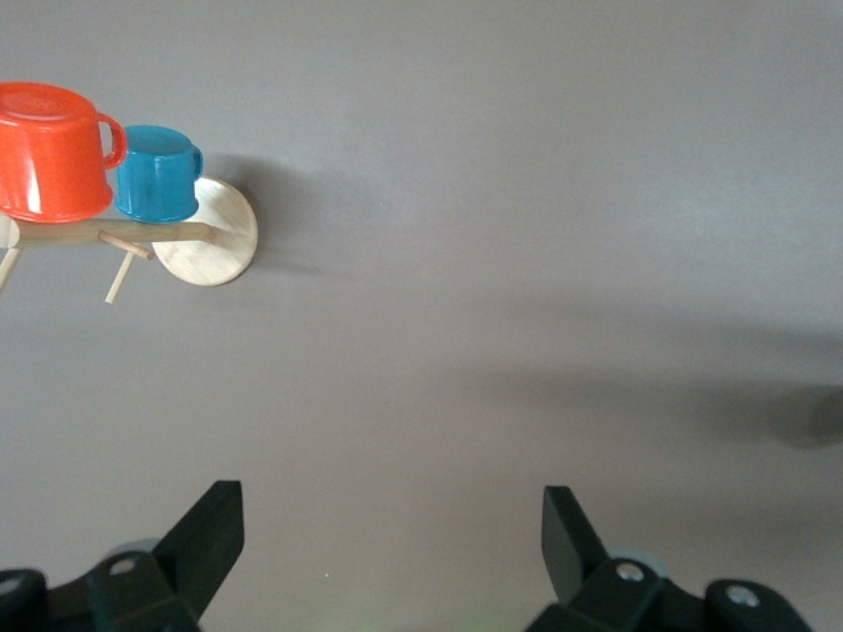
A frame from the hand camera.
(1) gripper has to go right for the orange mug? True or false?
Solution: false
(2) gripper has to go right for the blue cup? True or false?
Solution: false
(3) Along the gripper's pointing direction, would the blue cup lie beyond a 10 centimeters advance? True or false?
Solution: true
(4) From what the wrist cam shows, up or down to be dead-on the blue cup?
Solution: Up, as the camera sees it.
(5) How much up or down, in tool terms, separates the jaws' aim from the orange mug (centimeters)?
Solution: The orange mug is 15.0 centimeters up.
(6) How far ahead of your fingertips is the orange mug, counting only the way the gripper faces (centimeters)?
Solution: Approximately 18.1 centimeters.
